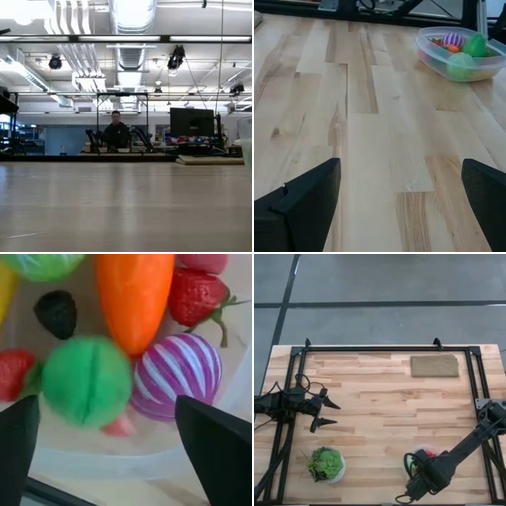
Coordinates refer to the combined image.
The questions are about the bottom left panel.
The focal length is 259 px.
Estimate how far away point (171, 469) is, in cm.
21.7
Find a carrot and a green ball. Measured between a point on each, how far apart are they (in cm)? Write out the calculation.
Carrot: pixel (133, 279), depth ≈ 12.7 cm
Green ball: pixel (86, 381), depth ≈ 12.8 cm
Offset in the image plane ≈ 5.5 cm
Depth offset = 12.8 − 12.7 = 0.1 cm
Straight-line distance = √(offset in the image plane² + depth offset²) = √(5.5² + 0.1²) = 5.5 cm
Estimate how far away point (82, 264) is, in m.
0.149
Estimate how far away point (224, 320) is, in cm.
17.3
